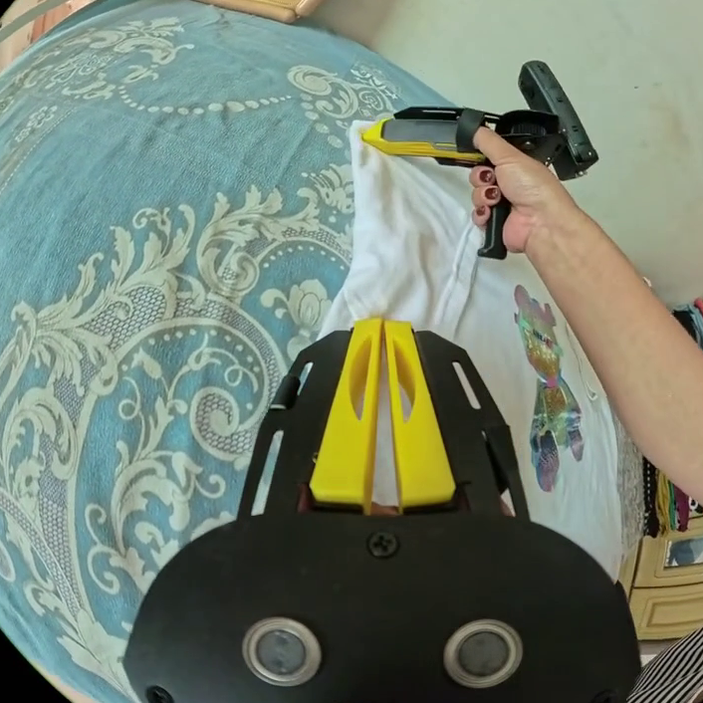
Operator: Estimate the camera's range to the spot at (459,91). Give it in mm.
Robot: The camera is 553 millimetres from the spot at (459,91).
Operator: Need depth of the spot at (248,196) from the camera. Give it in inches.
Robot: 9.0 inches from the camera.
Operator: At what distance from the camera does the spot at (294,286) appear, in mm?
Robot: Approximately 228 millimetres.
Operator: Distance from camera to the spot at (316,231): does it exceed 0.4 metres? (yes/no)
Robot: No
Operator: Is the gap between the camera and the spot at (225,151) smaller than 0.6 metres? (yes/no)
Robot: Yes
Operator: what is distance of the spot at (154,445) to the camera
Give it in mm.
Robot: About 150 millimetres.
